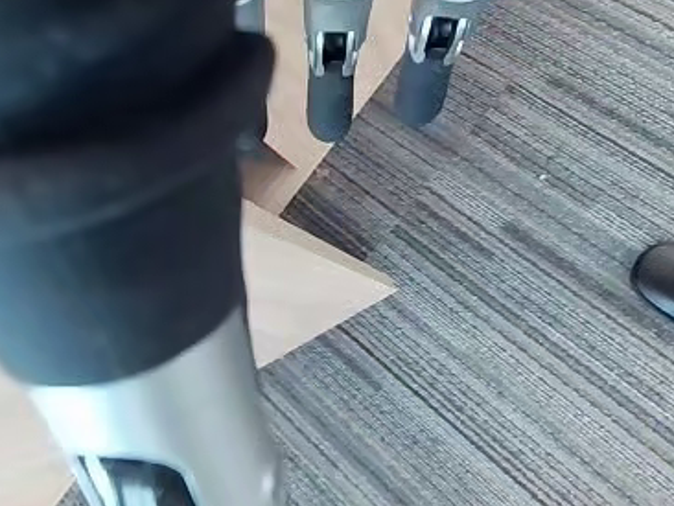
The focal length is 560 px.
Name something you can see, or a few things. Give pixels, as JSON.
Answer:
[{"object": "light wood cabinet door", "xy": [312, 291]}]

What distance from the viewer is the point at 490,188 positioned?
605mm

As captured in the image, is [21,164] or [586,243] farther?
[586,243]

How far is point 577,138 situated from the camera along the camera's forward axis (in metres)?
0.592

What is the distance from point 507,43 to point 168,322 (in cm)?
64.2

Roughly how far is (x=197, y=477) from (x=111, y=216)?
0.031m

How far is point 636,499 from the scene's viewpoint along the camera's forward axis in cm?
53.7

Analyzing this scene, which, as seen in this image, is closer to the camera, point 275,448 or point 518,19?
point 275,448

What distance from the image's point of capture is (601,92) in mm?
592

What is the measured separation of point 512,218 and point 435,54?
18.42 inches

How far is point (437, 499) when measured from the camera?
0.575 metres

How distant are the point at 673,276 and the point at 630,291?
0.118 ft

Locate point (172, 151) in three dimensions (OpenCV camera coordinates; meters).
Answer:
(-0.016, -0.010, 0.052)

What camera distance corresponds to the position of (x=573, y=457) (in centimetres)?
55.3

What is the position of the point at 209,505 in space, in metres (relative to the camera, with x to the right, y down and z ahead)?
(-0.015, 0.029, 0.061)

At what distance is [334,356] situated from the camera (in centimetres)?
62.0

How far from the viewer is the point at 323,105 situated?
0.174 metres

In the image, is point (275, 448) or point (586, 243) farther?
point (586, 243)
